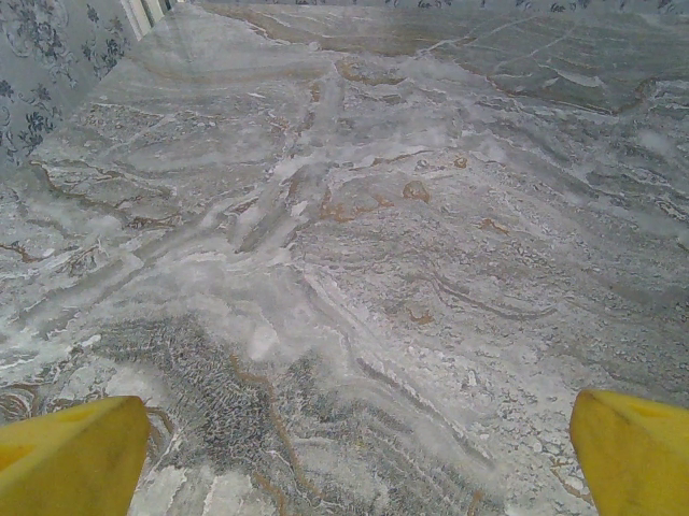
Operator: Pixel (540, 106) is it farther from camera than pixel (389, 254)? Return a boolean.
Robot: True
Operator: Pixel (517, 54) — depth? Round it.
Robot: Pixel (517, 54) sits about 30 cm away.
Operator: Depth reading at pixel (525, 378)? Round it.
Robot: 16 cm, roughly.
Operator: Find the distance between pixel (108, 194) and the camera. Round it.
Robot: The depth is 23 cm.
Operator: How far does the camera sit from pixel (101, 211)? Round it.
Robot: Depth: 22 cm.
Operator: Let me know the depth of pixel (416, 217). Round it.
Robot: Depth: 21 cm.
